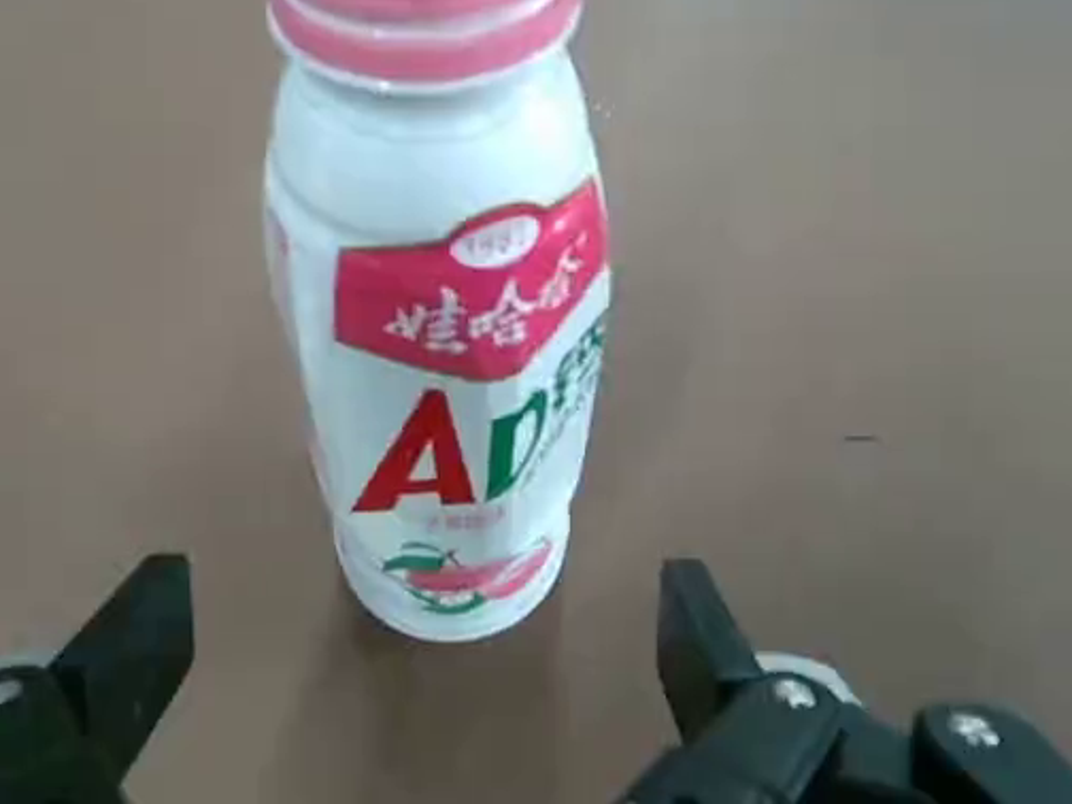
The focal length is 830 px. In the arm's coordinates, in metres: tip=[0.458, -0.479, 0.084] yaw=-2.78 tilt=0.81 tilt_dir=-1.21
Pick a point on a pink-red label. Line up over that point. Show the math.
Pink-red label: at (466, 305)
Spot straight below the gripper: (449, 693)
Offset right in the picture ≈ 0.008 m
Offset up in the picture ≈ 0.016 m
Picture right, in the arm's axes = (cos(yaw), sin(yaw)) = (cos(-2.78), sin(-2.78)) = (-0.935, -0.354)
Picture up, in the arm's axes = (-sin(yaw), cos(yaw)) = (0.354, -0.935)
Move = offset right * picture right + offset up * picture up = 0.008 * (-0.935, -0.354) + 0.016 * (0.354, -0.935) = (-0.002, -0.018) m
Target = tip + move = (0.458, -0.479) + (-0.002, -0.018) = (0.456, -0.497) m
Length of the move = sqrt((-0.002)^2 + (-0.018)^2) = 0.018 m
Lined up already (within 0.02 m)? 0.018 < 0.02, so yes
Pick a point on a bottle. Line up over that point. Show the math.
Bottle: at (439, 266)
Spot straight below the gripper: (449, 693)
Offset right in the picture ≈ 0.004 m
Offset up in the picture ≈ 0.018 m
Picture right, in the arm's axes = (cos(yaw), sin(yaw)) = (cos(-2.78), sin(-2.78)) = (-0.935, -0.354)
Picture up, in the arm's axes = (-sin(yaw), cos(yaw)) = (0.354, -0.935)
Move = offset right * picture right + offset up * picture up = 0.004 * (-0.935, -0.354) + 0.018 * (0.354, -0.935) = (0.003, -0.018) m
Target = tip + move = (0.458, -0.479) + (0.003, -0.018) = (0.461, -0.497) m
Length of the move = sqrt(0.003^2 + (-0.018)^2) = 0.018 m
Lined up already (within 0.02 m)? 0.018 < 0.02, so yes
